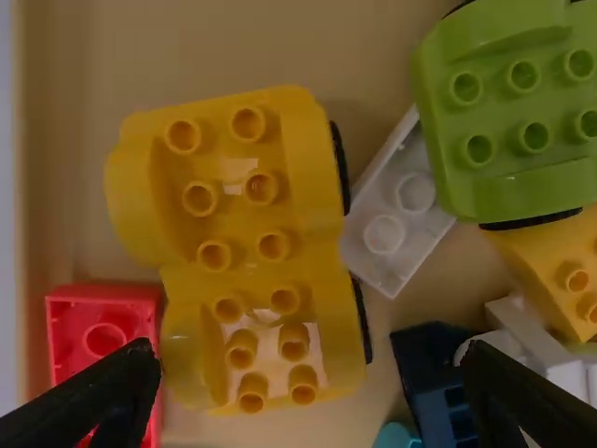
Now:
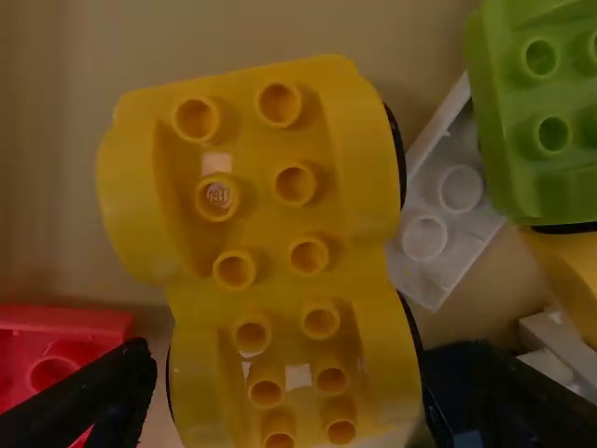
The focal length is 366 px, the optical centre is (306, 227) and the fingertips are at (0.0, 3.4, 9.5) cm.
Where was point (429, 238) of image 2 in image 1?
[389, 234]
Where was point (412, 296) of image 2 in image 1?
[373, 284]
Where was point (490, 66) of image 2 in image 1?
[427, 94]
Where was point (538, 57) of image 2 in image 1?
[468, 86]
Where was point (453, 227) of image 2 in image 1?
[410, 225]
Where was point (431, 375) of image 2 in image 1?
[399, 351]
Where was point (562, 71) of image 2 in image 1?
[485, 98]
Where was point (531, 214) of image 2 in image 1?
[467, 214]
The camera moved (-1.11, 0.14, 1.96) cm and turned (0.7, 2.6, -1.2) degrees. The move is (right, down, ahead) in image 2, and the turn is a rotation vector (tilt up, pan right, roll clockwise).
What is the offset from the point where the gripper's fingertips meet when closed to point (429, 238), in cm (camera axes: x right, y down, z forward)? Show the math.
Match in image 1: (389, 234)
Lens distortion: small
With the camera's turn undone = (389, 234) rotated by (-0.7, -2.6, 1.2) degrees = (372, 240)
Shift in x = 372 - 429 = -57 px
Pixels from centre = 372 - 306 = 66 px
Depth = (focal length · move right - pixels from centre · move ahead) / shift = (366 · (-1.11) - 66 · 1.96) / (-57) = (-406.26 - 129.36) / (-57) = -535.62 / (-57) = 9.4 cm
Right of the camera = (x - centre x) · depth / focal length = (429 - 306) · 9.4 / 366 = 3.2 cm
Down from the camera = (y - centre y) · depth / focal length = (238 - 227) · 9.4 / 366 = 0.3 cm
From the fingertips = (right, down, depth) - fingertips = (3.2, 0.3, 9.4) - (0.0, 3.4, 9.5) = (3.2, -3.1, -0.1) cm
Is that point where the fingertips would close? no
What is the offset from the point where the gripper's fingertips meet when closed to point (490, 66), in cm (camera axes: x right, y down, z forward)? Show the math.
Match in image 1: (427, 94)
Lens distortion: small
With the camera's turn undone = (427, 94) rotated by (-0.7, -2.6, 1.2) degrees = (411, 103)
Shift in x = 411 - 490 = -79 px
Pixels from centre = 411 - 306 = 105 px
Depth = (focal length · move right - pixels from centre · move ahead) / shift = (366 · (-1.11) - 105 · 1.96) / (-79) = (-406.26 - 205.8) / (-79) = -612.06 / (-79) = 7.7 cm
Right of the camera = (x - centre x) · depth / focal length = (490 - 306) · 7.7 / 366 = 3.9 cm
Down from the camera = (y - centre y) · depth / focal length = (66 - 227) · 7.7 / 366 = -3.4 cm
From the fingertips = (right, down, depth) - fingertips = (3.9, -3.4, 7.7) - (0.0, 3.4, 9.5) = (3.9, -6.8, -1.8) cm
Is that point where the fingertips would close? no
